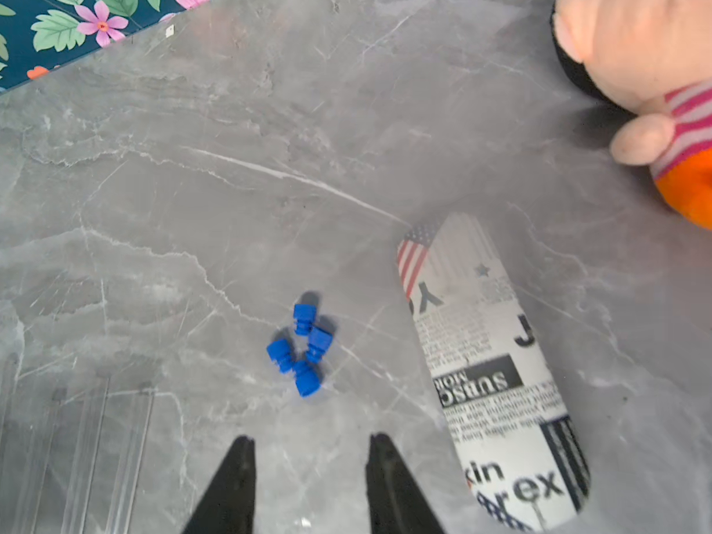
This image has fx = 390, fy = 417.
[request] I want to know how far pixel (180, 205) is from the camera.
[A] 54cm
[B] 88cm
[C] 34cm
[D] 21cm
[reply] C
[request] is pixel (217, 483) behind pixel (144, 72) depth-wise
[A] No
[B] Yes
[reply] A
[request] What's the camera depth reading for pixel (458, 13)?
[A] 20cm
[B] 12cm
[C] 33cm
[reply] C
